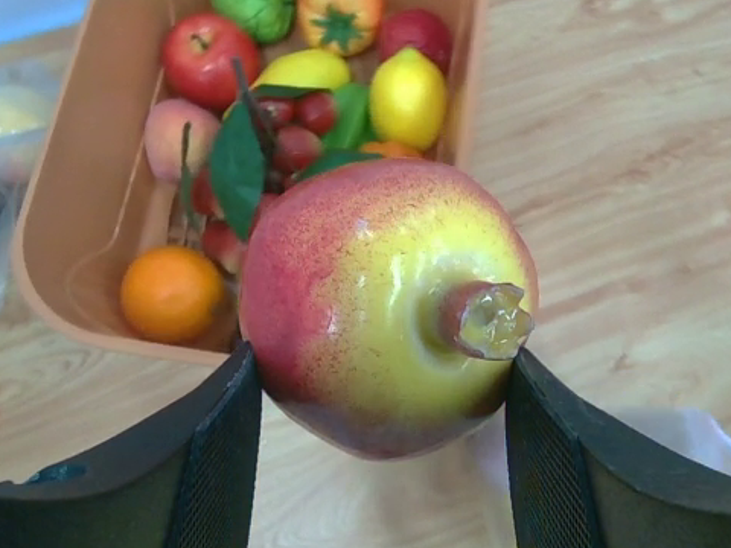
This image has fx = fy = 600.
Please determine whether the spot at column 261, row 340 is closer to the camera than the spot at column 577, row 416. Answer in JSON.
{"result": false}

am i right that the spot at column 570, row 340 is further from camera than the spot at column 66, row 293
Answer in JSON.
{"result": true}

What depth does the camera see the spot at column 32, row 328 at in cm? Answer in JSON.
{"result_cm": 53.0}

